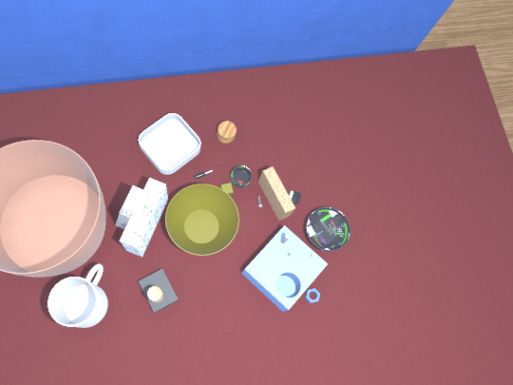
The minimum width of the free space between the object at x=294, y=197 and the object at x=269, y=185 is 1.4 cm.
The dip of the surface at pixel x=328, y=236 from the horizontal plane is 1 degree.
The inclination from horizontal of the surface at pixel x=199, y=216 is 0 degrees.
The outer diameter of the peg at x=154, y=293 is 2.6 cm.
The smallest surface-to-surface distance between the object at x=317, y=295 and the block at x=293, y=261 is 0.8 cm.
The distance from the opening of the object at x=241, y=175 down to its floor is 2.2 cm.
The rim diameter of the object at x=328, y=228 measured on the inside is 8.7 cm.
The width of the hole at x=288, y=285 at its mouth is 4.7 cm.
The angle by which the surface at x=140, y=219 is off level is 0 degrees.
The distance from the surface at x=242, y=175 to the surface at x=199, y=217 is 13.1 cm.
